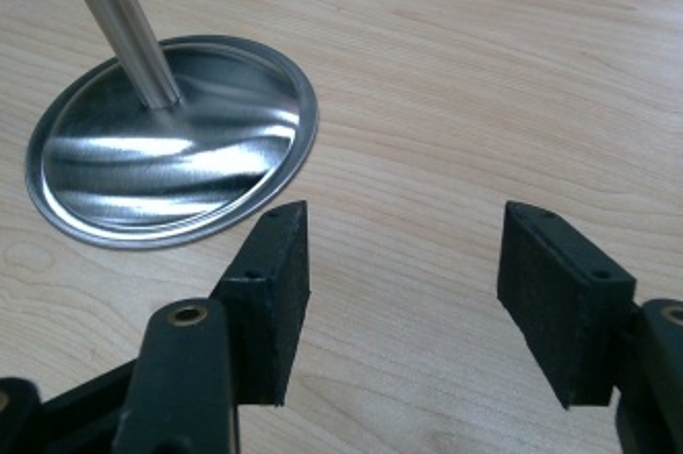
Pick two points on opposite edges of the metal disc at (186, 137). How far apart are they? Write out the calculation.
True span ≈ 14.5 cm
Opposite edges: (29, 192), (314, 94)
Apparent span = √((314 − 29)² + (192 − 94)²) = 301 px
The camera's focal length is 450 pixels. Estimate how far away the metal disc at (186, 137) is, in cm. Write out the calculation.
Distance = focal length × true span ÷ apparent span = 450 × 14.5 ÷ 301 = 21.7 cm
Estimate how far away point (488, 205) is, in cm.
20.3
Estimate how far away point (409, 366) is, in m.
0.165
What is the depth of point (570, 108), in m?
0.235
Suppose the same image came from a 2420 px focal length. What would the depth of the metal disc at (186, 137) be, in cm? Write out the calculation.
Distance = focal length × true span ÷ apparent span = 2420 × 14.5 ÷ 301 = 116.6 cm
